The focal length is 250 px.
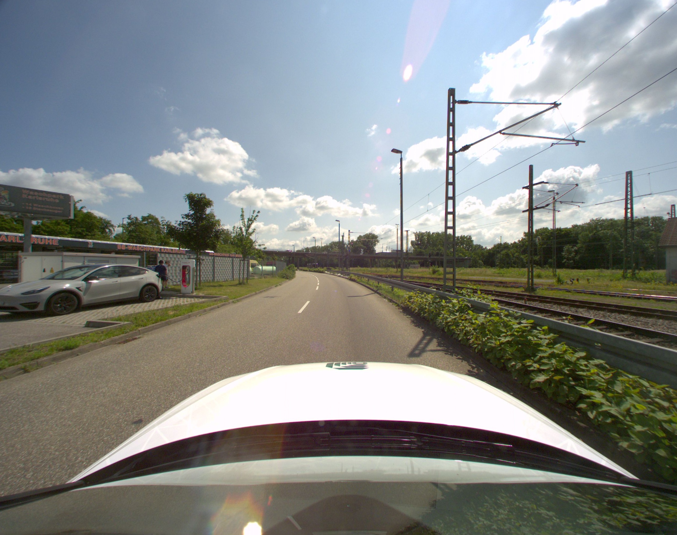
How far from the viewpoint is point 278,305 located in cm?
1049

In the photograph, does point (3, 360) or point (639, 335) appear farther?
point (639, 335)

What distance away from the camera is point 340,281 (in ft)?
81.1

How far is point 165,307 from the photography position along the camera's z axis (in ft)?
28.2

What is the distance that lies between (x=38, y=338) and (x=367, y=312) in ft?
26.2

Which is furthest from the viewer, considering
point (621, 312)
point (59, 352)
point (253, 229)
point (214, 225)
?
point (253, 229)

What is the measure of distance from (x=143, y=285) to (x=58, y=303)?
2.86 meters

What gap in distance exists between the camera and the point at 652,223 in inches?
1089

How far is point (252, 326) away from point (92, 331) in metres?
3.31

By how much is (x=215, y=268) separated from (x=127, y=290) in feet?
36.6

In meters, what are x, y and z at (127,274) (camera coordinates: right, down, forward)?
(-9.04, 0.34, 10.62)

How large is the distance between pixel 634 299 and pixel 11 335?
23.6 metres

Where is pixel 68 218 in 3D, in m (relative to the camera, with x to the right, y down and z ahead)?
(-14.54, -2.49, 13.41)

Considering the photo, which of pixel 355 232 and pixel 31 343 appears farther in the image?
pixel 355 232

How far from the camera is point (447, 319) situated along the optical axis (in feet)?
15.8

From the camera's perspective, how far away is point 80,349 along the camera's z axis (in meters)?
4.80

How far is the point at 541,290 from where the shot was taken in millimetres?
17319

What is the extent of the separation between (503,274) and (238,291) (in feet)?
140

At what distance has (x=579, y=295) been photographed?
596 inches

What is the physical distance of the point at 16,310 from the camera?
289 inches

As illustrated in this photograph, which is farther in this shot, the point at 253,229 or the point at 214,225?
the point at 253,229

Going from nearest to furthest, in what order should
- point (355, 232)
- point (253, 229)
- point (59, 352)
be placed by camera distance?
point (59, 352) < point (253, 229) < point (355, 232)

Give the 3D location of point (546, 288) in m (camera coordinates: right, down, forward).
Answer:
(14.19, 1.57, 17.68)
